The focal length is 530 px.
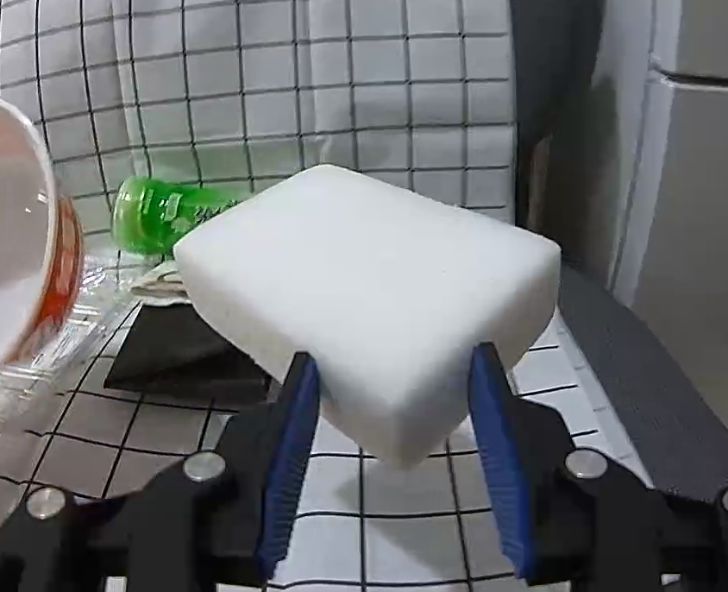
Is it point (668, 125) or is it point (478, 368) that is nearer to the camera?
point (478, 368)

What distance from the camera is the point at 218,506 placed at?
0.075m

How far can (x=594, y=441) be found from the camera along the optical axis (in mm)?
265

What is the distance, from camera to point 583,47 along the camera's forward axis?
51.8 cm

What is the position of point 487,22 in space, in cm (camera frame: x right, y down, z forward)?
(10.1, -22.3, 38.8)

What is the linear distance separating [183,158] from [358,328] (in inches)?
14.47

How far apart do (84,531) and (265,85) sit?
0.397m

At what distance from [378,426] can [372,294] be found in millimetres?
33

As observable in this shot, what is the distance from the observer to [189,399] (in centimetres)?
31.4

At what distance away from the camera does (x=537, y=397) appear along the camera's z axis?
301 mm

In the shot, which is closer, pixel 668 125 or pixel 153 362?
pixel 153 362

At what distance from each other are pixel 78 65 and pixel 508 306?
16.45 inches

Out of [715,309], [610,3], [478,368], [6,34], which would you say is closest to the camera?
[478,368]

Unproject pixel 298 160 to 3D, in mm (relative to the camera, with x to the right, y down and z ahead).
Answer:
(-56, -113, 439)

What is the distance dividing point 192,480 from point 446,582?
17.9cm

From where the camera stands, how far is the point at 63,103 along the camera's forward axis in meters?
0.384

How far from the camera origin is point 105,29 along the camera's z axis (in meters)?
0.365

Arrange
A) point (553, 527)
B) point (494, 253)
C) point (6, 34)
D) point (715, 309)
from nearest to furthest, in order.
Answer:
point (553, 527), point (494, 253), point (6, 34), point (715, 309)

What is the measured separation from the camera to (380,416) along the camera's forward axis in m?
0.113

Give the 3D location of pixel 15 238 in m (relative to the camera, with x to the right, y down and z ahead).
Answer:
(-0.192, -0.026, 0.246)

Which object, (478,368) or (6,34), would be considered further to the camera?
(6,34)

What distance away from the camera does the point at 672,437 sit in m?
0.258

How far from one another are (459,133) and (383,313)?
34.0 centimetres
